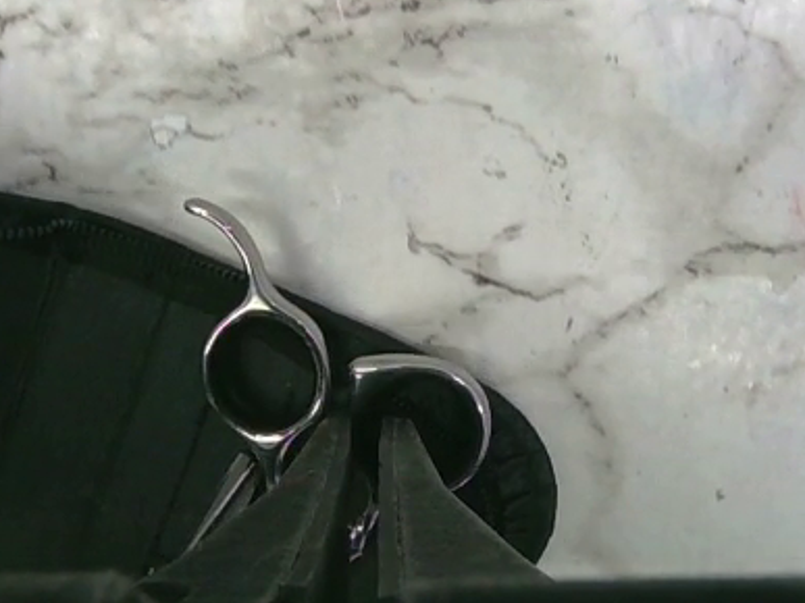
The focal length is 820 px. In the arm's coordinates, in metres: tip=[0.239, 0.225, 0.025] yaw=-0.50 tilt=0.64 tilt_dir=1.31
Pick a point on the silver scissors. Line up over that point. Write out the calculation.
Silver scissors: at (256, 470)
Spot straight below the gripper: (381, 418)
Offset right in the picture ~ -0.025 m
Offset up in the picture ~ -0.011 m
Picture right, in the arm's axes = (cos(yaw), sin(yaw)) = (cos(-0.50), sin(-0.50)) = (0.878, -0.479)
Picture up, in the arm's axes = (-sin(yaw), cos(yaw)) = (0.479, 0.878)
Move = offset right * picture right + offset up * picture up = -0.025 * (0.878, -0.479) + (-0.011) * (0.479, 0.878) = (-0.027, 0.002) m
Target = tip + move = (0.239, 0.225) + (-0.027, 0.002) = (0.212, 0.227) m
Length of the move = sqrt((-0.027)**2 + 0.002**2) = 0.027 m
Lined up before moving (within 0.02 m)? 0.027 >= 0.02, so no
